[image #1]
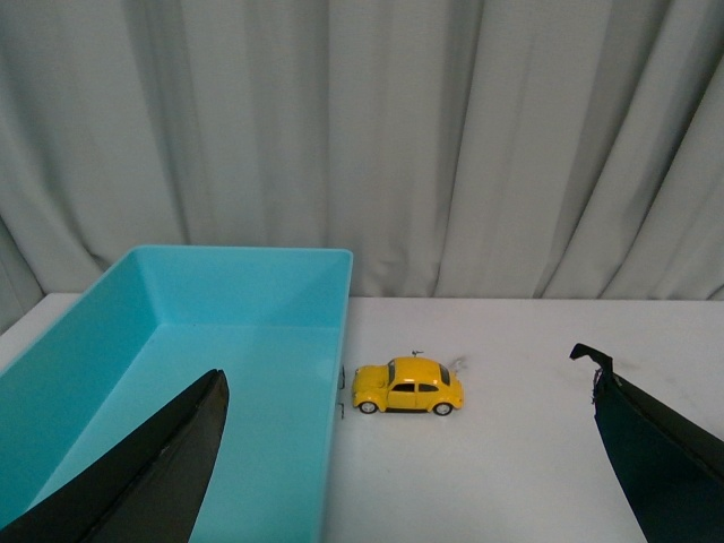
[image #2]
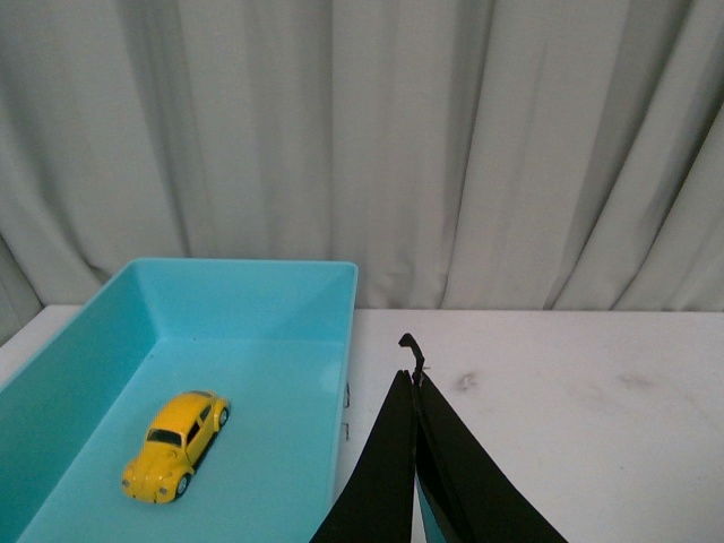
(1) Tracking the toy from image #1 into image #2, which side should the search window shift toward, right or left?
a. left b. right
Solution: a
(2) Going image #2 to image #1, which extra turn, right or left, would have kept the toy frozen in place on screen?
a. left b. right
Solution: b
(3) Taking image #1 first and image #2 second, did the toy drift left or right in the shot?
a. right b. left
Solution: b
